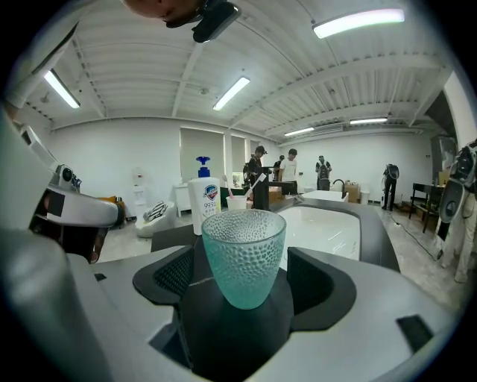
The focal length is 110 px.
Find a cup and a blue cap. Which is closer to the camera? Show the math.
Cup: pixel (239, 202), depth: about 33.7 cm
Blue cap: pixel (204, 173), depth: about 26.6 cm
Comparison: 26.6 < 33.7
Closer: blue cap
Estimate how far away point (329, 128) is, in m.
3.080
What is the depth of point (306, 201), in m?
0.572
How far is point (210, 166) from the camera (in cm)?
356.9
